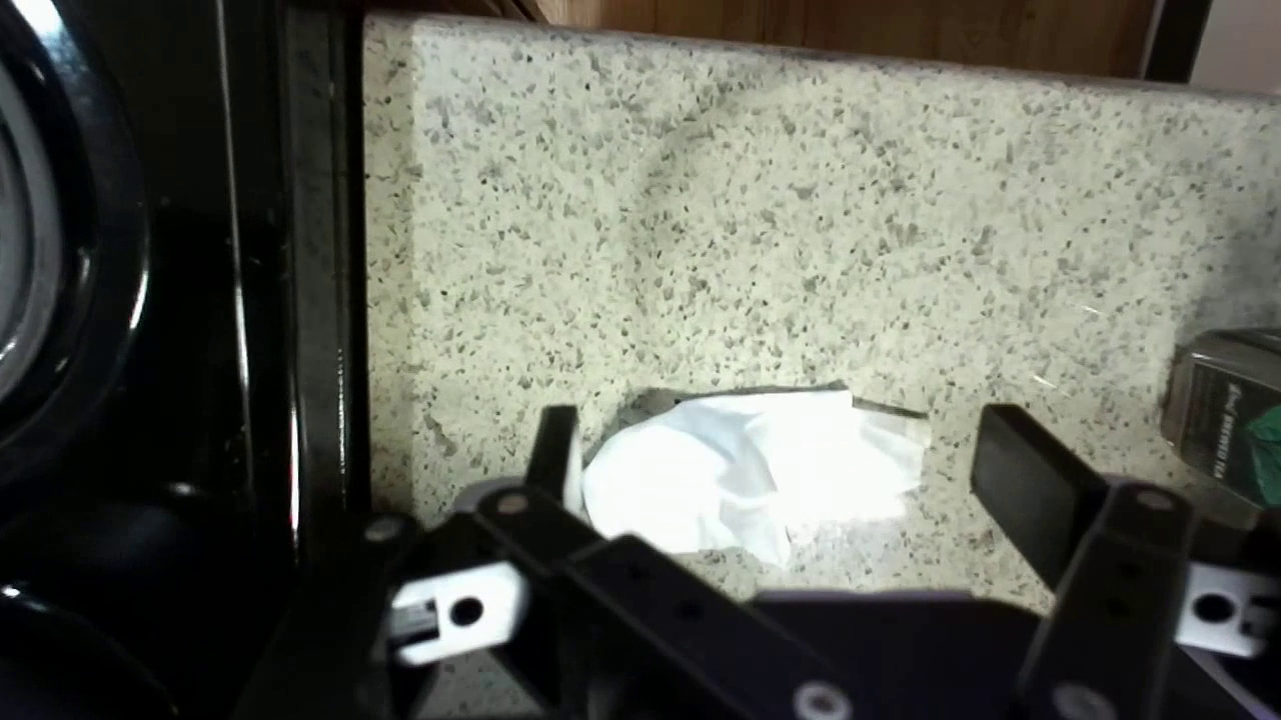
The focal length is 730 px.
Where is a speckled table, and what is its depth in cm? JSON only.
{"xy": [801, 230], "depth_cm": 31.0}
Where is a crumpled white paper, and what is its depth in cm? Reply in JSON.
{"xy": [681, 480], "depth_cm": 34.2}
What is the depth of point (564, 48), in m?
0.29
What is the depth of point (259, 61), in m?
0.23
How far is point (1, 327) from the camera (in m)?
0.24
